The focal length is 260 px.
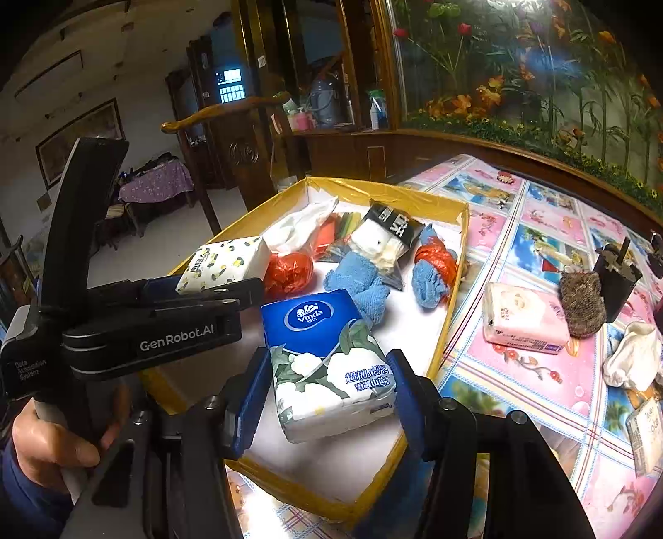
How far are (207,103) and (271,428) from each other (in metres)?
3.936

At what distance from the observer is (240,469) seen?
0.296ft

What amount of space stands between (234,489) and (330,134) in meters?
1.680

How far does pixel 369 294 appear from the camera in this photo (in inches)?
6.70

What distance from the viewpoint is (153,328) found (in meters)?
0.083

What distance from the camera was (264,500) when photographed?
108 mm

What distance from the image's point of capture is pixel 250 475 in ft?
0.290

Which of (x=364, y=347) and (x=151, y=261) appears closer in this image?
(x=364, y=347)

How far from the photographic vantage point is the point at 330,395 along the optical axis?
0.094 metres

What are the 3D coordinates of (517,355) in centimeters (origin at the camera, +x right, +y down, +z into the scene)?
(15.0, 5.4, 15.4)

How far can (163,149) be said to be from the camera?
3.314 metres

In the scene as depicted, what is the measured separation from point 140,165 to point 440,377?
482.2cm

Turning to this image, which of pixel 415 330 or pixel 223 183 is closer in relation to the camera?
pixel 415 330

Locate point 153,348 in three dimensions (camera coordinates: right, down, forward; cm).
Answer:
(-6.9, 2.5, 8.3)

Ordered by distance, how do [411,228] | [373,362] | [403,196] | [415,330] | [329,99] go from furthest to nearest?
[329,99]
[403,196]
[411,228]
[415,330]
[373,362]

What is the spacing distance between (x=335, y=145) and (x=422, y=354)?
5.165 ft

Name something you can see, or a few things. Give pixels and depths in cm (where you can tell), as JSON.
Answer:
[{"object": "red bag", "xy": [290, 269], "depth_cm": 20.9}, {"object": "table", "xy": [539, 373]}, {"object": "white sock", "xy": [634, 360]}, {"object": "black-and-white packet", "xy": [390, 232], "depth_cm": 22.6}, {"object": "pink tissue pack", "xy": [522, 319], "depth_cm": 15.0}, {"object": "wide yellow-walled box", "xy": [456, 282]}]

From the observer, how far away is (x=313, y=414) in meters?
0.090
